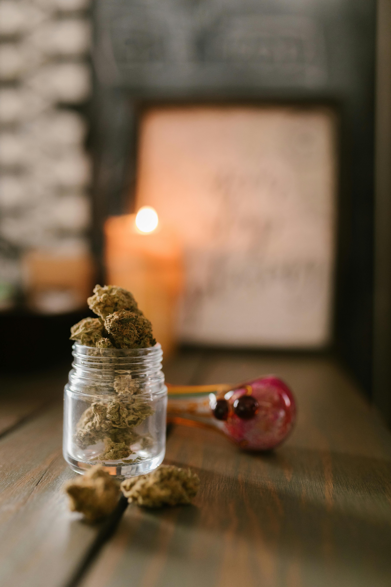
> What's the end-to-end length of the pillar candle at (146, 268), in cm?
14.2 cm.
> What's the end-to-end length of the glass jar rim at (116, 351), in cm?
4.8 cm.
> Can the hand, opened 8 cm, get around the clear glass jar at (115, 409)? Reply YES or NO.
YES.
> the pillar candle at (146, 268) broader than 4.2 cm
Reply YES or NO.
YES.
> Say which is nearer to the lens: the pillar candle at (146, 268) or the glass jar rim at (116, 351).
The glass jar rim.
